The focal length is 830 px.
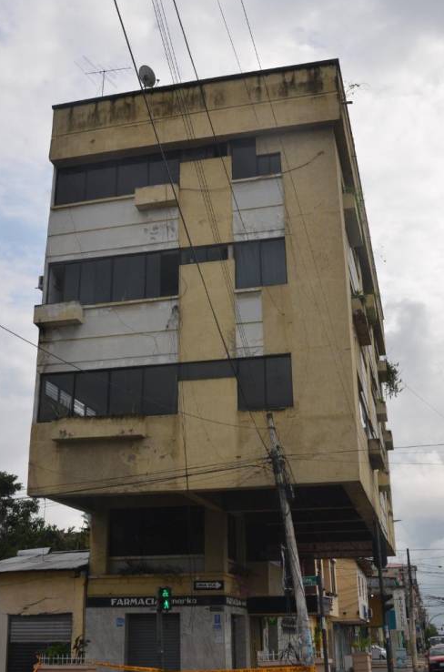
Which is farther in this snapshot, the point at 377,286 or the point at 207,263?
the point at 377,286

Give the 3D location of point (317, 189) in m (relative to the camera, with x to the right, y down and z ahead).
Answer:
(3.22, -4.91, 27.81)

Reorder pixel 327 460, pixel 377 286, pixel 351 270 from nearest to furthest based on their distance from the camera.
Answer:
1. pixel 327 460
2. pixel 351 270
3. pixel 377 286

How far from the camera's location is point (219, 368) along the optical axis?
26555 millimetres

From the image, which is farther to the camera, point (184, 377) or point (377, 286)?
point (377, 286)

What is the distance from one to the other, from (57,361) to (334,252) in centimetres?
1007

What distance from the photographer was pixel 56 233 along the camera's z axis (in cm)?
3023

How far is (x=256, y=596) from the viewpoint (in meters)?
31.0

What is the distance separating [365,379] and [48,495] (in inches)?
521

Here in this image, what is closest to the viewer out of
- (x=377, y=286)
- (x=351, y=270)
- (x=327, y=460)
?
(x=327, y=460)

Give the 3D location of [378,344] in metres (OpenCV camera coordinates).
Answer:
(8.38, 0.43, 45.14)

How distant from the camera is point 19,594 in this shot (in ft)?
89.8

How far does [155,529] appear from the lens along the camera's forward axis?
28.9 meters

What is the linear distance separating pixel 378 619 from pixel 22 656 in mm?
25264

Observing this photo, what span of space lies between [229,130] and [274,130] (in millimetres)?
1558

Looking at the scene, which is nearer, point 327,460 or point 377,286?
point 327,460

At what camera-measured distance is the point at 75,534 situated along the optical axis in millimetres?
60264

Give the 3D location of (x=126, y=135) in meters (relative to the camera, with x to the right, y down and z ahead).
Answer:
(-3.49, -7.32, 29.83)

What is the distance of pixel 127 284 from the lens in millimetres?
28638

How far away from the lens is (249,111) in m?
28.8

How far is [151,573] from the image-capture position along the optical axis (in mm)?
27640

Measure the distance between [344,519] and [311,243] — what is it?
11.4 m

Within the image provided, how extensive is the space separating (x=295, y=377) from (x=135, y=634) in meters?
10.1
